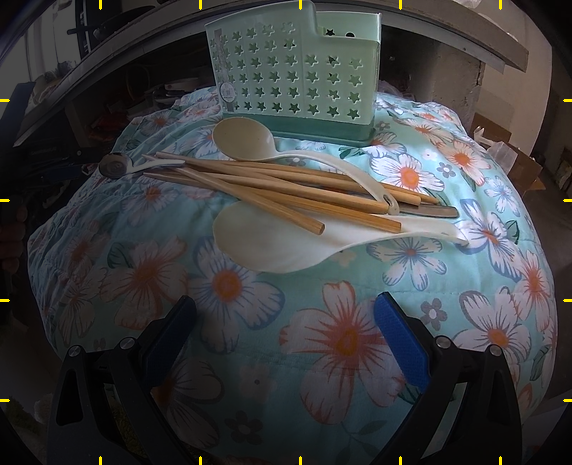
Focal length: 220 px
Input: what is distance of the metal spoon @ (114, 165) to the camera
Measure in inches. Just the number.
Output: 8.4
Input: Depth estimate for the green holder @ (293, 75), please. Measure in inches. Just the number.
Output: 6.3
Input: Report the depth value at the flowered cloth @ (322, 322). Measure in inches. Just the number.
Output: 3.9
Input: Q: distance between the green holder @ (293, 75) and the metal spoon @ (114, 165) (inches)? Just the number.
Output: 9.5
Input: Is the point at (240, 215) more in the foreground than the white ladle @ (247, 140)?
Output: yes
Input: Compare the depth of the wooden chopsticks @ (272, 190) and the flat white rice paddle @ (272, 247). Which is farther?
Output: wooden chopsticks
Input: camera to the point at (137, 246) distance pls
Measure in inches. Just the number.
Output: 5.4
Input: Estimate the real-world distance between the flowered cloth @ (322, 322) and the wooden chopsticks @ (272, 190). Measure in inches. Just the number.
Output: 3.7
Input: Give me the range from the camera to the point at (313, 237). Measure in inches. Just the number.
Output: 4.9
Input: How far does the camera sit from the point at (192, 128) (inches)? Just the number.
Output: 9.6
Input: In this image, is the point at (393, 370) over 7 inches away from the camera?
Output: no
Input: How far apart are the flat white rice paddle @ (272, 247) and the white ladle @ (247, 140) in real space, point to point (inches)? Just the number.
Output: 4.6
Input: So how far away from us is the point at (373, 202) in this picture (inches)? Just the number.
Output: 5.1
